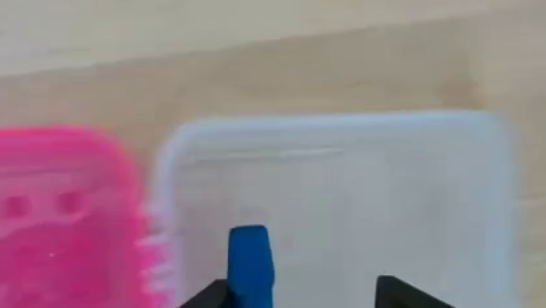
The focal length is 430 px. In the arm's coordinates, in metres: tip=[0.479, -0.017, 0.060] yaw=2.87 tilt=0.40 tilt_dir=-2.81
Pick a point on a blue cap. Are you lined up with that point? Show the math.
Blue cap: at (252, 278)
Going straight down, the gripper lands at: (243, 249)
Gap right in the picture ≈ -0.015 m (as if seen from straight overhead; perspective puts the point's pixel right of the landing spot)
Gap up in the picture ≈ 0.006 m (as if seen from straight overhead; perspective puts the point's pixel below the landing spot)
Picture right, in the arm's axes = (cos(yaw), sin(yaw)) = (cos(2.87), sin(2.87)) = (-0.963, 0.268)
Picture up, in the arm's axes = (-sin(yaw), cos(yaw)) = (-0.268, -0.963)
Move = gap right · picture right + gap up · picture up = -0.015 · (-0.963, 0.268) + 0.006 · (-0.268, -0.963) = (0.013, -0.010) m
New position = tip + move = (0.479, -0.017) + (0.013, -0.010) = (0.492, -0.027) m
Length of the move = √(0.013² + (-0.010)²) = 0.016 m
Lined up (within 0.02 m)? 0.016 < 0.02, so yes
